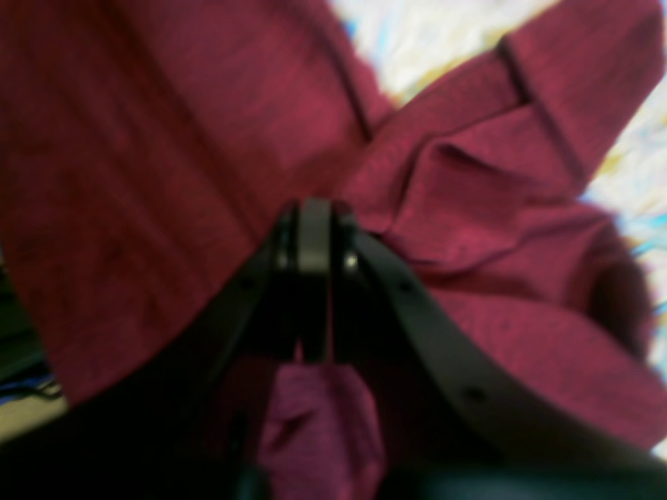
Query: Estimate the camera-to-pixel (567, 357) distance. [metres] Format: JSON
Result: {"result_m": 0.175}
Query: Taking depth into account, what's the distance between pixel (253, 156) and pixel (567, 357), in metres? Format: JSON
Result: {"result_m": 0.166}
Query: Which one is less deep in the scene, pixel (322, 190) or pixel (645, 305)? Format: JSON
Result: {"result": "pixel (322, 190)"}
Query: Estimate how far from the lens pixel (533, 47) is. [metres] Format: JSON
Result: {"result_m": 0.170}
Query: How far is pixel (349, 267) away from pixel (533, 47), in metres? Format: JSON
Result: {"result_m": 0.146}
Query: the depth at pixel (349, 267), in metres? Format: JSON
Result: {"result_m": 0.094}
